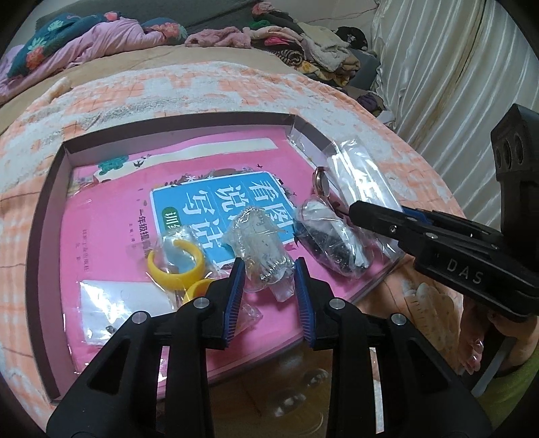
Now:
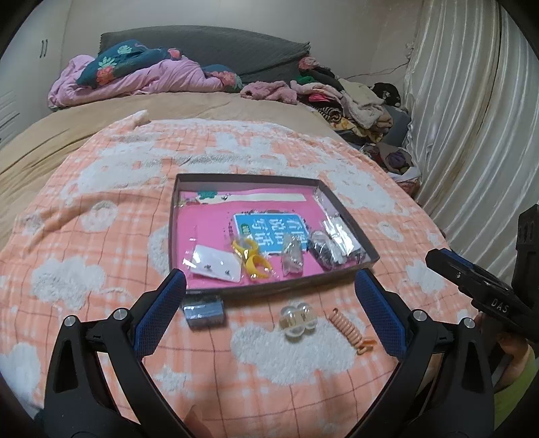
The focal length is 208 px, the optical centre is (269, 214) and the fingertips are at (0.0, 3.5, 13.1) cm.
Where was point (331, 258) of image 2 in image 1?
[351, 258]
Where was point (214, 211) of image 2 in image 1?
[119, 192]
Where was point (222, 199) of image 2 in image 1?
[135, 166]
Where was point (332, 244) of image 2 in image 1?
[346, 228]
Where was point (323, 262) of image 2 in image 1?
[332, 265]
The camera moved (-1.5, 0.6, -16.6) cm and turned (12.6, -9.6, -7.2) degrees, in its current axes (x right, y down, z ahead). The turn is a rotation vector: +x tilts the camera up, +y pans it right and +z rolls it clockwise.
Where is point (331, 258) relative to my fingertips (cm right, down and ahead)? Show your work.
Same point in image 1: (351, 258)
Lens distortion: small
With the camera's turn undone = (351, 258) rotated by (-12.6, 9.6, 7.2) degrees = (393, 330)
Parallax in y = 330 - 258 = 72 px
Pixels from centre = 330 - 214 = 116 px
Depth = (focal length * move down - pixels from centre * move ahead) / parallax = (208 * 0.6 - 116 * (-16.6)) / 72 = (124.8 - (-1925.6)) / 72 = 2050.4 / 72 = 28.5 cm
Right of the camera: about 9.1 cm
Down from the camera: about 6.2 cm
From the fingertips = (right, down, depth) - fingertips = (9.1, 6.2, 28.5) - (0.0, 3.5, 13.1) = (9.1, 2.7, 15.4) cm
If I closed now, would that point be between the fingertips? no
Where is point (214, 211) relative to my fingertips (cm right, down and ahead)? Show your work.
Same point in image 1: (119, 192)
Lens distortion: too large to triangulate
Estimated depth: about 33.8 cm
Right of the camera: about -9.1 cm
Down from the camera: about -0.5 cm
From the fingertips = (right, down, depth) - fingertips = (-9.1, -0.5, 33.8) - (0.0, 3.5, 13.1) = (-9.1, -4.0, 20.7) cm
If I closed now, would that point be between the fingertips? no
